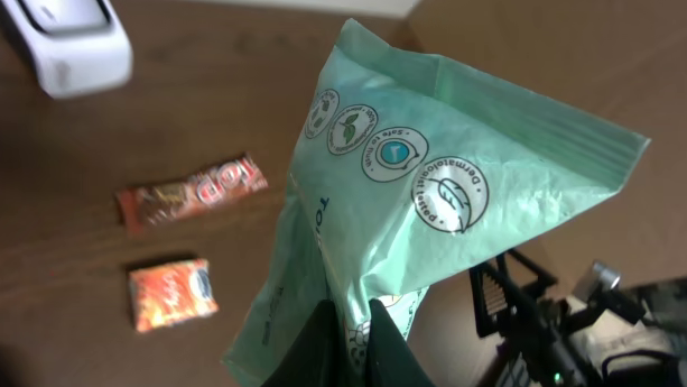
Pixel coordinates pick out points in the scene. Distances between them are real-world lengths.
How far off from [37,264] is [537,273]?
0.518 meters

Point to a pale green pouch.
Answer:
[430,202]

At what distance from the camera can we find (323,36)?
0.700 meters

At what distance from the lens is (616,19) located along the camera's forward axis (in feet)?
2.242

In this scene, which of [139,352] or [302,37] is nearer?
[139,352]

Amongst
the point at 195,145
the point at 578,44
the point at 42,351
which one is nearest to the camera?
the point at 42,351

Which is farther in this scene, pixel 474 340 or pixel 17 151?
pixel 474 340

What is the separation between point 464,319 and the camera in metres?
0.609

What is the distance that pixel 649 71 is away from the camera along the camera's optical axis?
0.677 m

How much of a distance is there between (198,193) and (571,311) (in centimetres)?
41.5

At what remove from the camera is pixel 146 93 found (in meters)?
0.432

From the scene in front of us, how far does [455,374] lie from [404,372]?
565 millimetres

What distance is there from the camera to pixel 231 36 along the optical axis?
554mm

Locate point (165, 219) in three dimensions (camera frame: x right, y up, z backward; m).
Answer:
(-0.188, -0.027, -0.382)

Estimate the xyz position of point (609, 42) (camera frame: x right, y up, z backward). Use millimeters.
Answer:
(517, 295, -700)

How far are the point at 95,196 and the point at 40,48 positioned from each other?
14.1 centimetres

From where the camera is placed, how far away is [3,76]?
35.0 cm

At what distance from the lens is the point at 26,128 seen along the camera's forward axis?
34.4cm
